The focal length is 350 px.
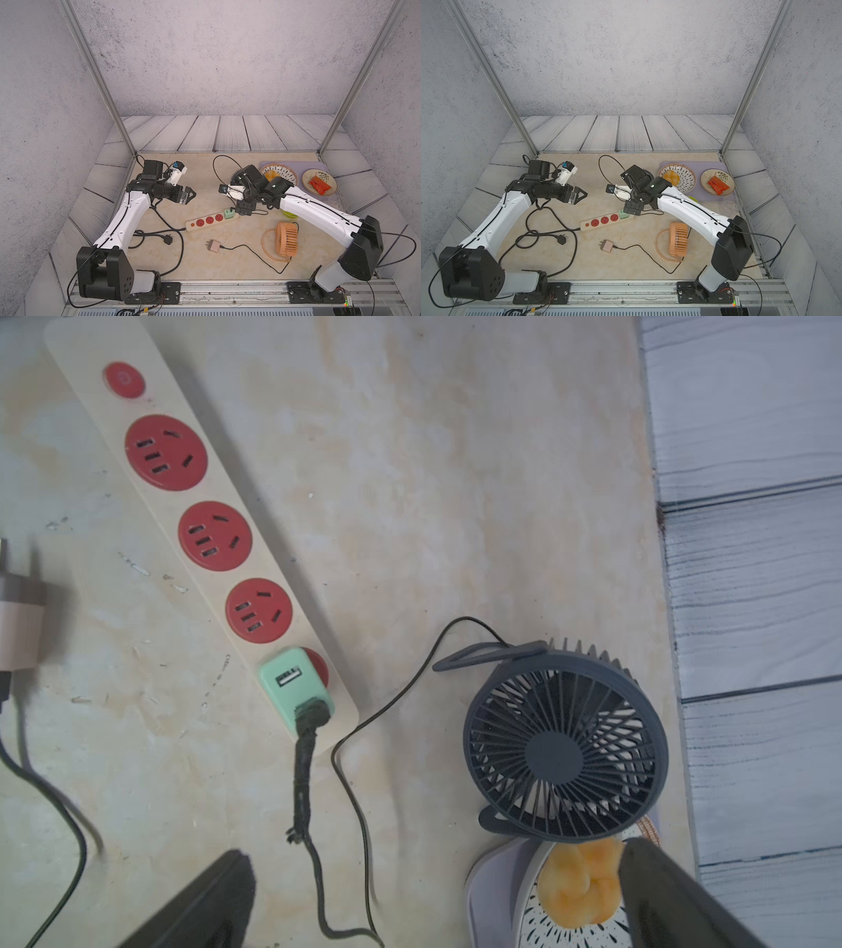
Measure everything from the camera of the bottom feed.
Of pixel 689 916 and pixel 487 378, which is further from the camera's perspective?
pixel 487 378

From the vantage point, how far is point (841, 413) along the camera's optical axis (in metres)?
0.321

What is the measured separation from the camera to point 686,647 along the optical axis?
0.440 m

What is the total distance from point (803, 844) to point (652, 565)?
1.059ft

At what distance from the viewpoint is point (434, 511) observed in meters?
0.298

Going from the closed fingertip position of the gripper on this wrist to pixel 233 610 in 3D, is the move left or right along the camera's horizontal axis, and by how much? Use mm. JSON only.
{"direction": "left", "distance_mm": 111}

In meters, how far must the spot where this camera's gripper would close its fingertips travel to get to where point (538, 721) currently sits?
0.161

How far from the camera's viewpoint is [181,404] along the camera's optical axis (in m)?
0.204

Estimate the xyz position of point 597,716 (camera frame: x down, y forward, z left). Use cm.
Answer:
(4.9, 21.9, -11.0)

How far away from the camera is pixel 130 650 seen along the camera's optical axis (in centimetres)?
21.0

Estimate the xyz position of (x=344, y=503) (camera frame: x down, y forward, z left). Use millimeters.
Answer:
(-87, 266, 57)

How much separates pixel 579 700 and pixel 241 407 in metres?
0.280

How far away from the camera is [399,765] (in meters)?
0.281

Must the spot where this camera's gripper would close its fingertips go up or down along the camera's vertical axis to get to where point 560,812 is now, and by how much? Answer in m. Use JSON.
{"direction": "down", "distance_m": 0.061}

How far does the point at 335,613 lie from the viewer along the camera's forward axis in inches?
10.29

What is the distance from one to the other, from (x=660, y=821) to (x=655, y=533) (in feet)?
1.079

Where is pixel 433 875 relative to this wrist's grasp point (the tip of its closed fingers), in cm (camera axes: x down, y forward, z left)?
(13.7, 19.9, -1.0)

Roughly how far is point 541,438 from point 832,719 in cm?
38.5

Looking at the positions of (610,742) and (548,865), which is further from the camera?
(548,865)

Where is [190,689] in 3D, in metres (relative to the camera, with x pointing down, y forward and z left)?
(0.035, 0.222, 0.146)

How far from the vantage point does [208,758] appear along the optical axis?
0.225m

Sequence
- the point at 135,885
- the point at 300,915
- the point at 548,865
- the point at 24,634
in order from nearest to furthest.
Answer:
the point at 24,634, the point at 135,885, the point at 300,915, the point at 548,865

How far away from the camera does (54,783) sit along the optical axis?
19.3 cm

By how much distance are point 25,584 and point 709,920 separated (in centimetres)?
28.5

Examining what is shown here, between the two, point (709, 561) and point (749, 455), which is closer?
point (749, 455)

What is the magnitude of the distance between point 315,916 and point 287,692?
0.183 m

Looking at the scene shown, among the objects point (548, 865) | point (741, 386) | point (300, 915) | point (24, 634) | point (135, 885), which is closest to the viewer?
point (24, 634)
